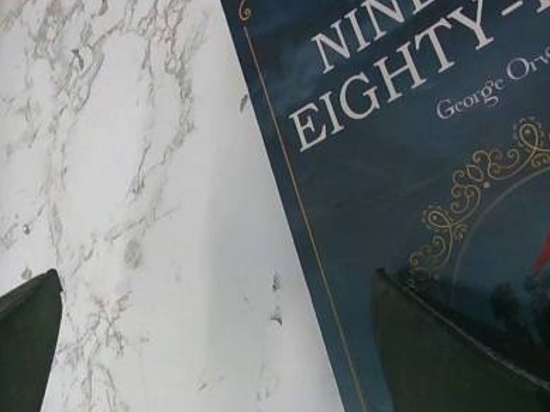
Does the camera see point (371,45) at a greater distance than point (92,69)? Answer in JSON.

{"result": false}

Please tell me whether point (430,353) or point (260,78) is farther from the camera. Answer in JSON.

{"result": "point (260,78)"}

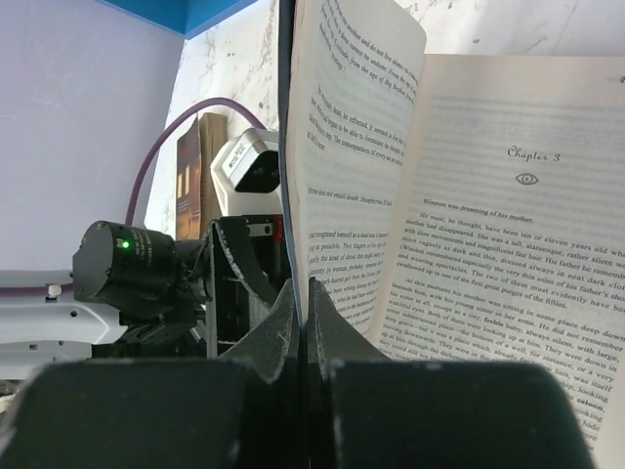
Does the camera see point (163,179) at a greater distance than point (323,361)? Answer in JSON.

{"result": true}

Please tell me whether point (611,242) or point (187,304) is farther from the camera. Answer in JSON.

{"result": "point (187,304)"}

